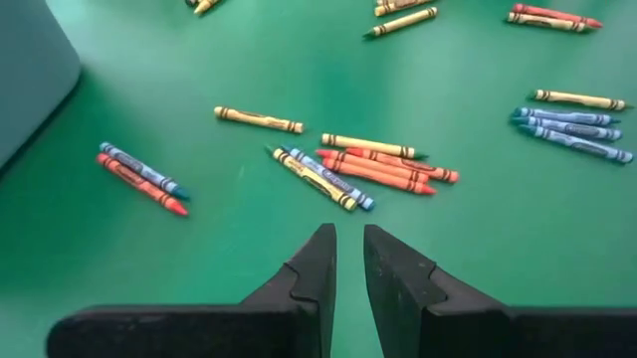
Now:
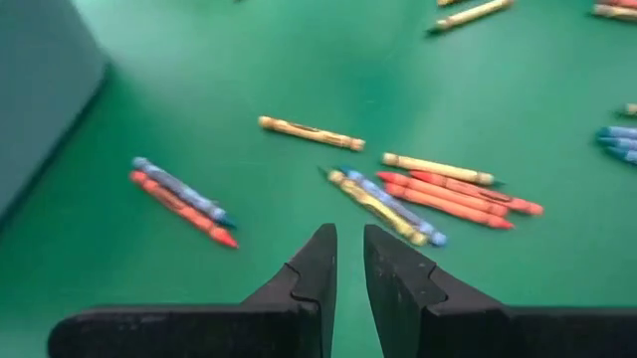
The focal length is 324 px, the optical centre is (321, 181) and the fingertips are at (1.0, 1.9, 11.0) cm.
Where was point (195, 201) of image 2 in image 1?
[152, 176]
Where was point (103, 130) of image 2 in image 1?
[74, 123]
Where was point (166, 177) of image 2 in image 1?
[127, 158]
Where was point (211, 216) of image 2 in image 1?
[165, 189]
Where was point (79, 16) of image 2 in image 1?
[56, 25]
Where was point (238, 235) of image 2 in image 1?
[190, 205]
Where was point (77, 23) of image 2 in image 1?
[56, 32]
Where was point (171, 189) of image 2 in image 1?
[131, 167]
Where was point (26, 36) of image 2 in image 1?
out of view
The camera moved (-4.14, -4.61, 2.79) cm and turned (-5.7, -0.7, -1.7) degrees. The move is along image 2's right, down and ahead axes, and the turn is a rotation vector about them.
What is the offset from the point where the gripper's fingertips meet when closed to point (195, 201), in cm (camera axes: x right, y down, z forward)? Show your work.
Match in image 1: (152, 176)
Lens distortion: small
With the camera's turn undone = (152, 176) rotated by (5.7, 0.7, 1.7) degrees = (157, 139)
Disparity in y = 139 − 201 = -62 px
Pixels from centre = 139 − 181 = -42 px
Depth = (focal length × move down − pixels from centre × move ahead) / disparity = (324 × (-4.61) − (-42) × 2.79) / (-62) = (-1493.64 − (-117.18)) / (-62) = -1376.46 / (-62) = 22.2 cm
Right of the camera = (x − centre x) × depth / focal length = (195 − 321) × 22.2 / 324 = -8.6 cm
Down from the camera = (y − centre y) × depth / focal length = (201 − 181) × 22.2 / 324 = 1.4 cm
Offset = (right, down, depth) − fingertips = (-8.6, 1.4, 22.2) − (1.0, 1.9, 11.0) = (-9.6, -0.5, 11.2) cm
Would closing now pinch that exact spot? no
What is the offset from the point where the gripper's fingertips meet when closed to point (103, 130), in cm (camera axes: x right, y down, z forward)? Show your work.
Match in image 1: (74, 123)
Lens distortion: small
With the camera's turn undone = (74, 123) rotated by (5.7, 0.7, 1.7) degrees = (77, 82)
Disparity in y = 82 − 130 = -48 px
Pixels from centre = 82 − 181 = -99 px
Depth = (focal length × move down − pixels from centre × move ahead) / disparity = (324 × (-4.61) − (-99) × 2.79) / (-48) = (-1493.64 − (-276.21)) / (-48) = -1217.43 / (-48) = 25.4 cm
Right of the camera ≈ -17.3 cm
Down from the camera ≈ -4.0 cm
Offset = (right, down, depth) − fingertips = (-17.3, -4.0, 25.4) − (1.0, 1.9, 11.0) = (-18.3, -5.9, 14.4) cm
Would closing now pinch that exact spot? no
